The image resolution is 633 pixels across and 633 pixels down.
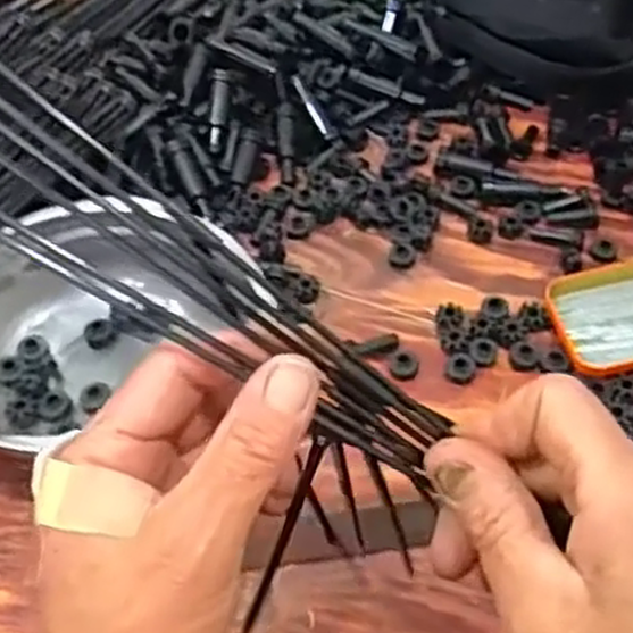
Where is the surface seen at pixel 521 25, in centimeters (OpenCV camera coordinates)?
(17.5, -24.9, 75.1)

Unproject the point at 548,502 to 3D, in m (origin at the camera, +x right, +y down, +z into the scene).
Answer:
(0.073, 0.058, 0.286)

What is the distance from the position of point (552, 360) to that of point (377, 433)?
12.39 inches

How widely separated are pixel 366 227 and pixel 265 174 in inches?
3.75

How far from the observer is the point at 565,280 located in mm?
613

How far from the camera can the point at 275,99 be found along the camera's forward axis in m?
0.744

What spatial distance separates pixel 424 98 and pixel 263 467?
545 mm

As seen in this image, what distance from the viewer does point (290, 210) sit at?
68.4cm

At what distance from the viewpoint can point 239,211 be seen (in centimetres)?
68.5

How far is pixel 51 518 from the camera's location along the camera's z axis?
0.277m

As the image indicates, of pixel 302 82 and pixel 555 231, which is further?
pixel 302 82

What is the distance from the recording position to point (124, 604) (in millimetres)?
254

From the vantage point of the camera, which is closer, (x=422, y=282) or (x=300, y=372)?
(x=300, y=372)

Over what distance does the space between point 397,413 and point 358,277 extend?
362 millimetres

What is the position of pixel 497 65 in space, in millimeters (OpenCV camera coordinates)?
(157, -218, 766)

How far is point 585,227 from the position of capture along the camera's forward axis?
2.157 feet

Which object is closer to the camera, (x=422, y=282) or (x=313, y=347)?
(x=313, y=347)

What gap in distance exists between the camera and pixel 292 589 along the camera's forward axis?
508 millimetres

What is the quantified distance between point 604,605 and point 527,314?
14.52 inches

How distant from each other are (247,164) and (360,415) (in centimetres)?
44.7

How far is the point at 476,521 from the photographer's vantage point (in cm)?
27.6

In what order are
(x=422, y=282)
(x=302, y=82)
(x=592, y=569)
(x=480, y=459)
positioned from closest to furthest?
(x=592, y=569)
(x=480, y=459)
(x=422, y=282)
(x=302, y=82)

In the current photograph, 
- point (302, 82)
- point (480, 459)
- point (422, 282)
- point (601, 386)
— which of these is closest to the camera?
point (480, 459)
